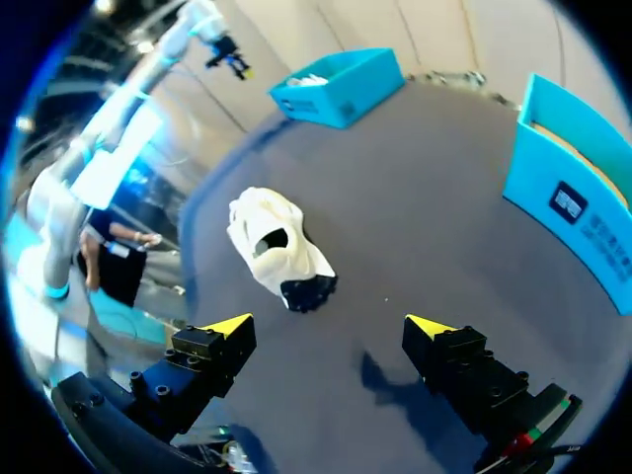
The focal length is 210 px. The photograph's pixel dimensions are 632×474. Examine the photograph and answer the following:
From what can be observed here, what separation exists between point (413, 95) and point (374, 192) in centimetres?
38.2

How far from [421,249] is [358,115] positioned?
0.414m

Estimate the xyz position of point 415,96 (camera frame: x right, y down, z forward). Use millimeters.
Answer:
(242, -415, 444)

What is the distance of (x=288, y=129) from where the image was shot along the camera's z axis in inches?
24.96

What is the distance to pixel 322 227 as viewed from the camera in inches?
14.56

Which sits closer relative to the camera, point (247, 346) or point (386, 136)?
point (247, 346)

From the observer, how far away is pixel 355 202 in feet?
1.193

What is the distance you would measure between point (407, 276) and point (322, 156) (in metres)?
0.345

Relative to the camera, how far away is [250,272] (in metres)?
0.401

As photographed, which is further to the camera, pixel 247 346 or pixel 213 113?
pixel 213 113

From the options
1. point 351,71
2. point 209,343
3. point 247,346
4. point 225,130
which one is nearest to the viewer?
point 209,343

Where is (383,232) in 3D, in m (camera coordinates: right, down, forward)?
(0.083, -0.016, 0.313)

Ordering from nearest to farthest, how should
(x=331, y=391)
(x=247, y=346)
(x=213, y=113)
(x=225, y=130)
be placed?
1. (x=247, y=346)
2. (x=331, y=391)
3. (x=213, y=113)
4. (x=225, y=130)

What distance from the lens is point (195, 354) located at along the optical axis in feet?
0.211

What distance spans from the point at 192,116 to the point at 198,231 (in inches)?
60.35

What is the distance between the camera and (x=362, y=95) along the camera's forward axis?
17.69 inches

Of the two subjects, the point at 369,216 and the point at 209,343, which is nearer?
the point at 209,343

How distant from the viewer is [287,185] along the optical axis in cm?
47.6

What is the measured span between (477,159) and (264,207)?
1.271 feet

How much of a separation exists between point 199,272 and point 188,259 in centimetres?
12.4

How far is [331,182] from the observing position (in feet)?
1.357

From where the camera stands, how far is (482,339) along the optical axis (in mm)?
63

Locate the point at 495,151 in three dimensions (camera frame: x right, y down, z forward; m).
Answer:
(0.318, -0.176, 0.276)
